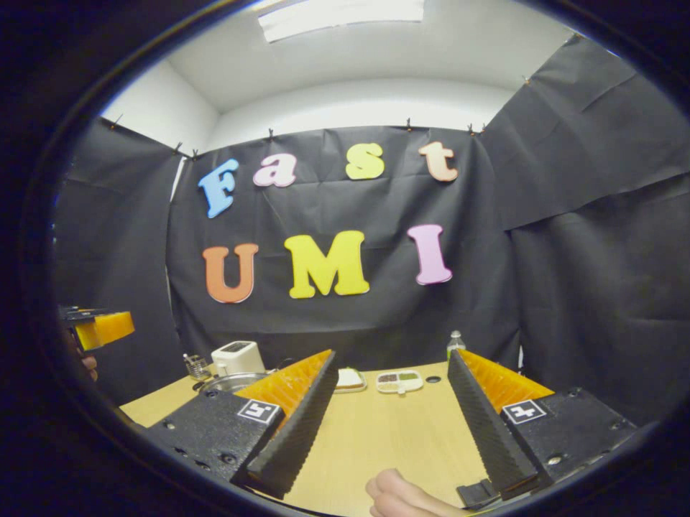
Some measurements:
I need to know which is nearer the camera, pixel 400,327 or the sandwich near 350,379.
The sandwich near 350,379.
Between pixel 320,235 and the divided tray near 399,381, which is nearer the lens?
The divided tray near 399,381.
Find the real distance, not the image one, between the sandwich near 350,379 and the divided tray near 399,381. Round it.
About 0.17 meters.
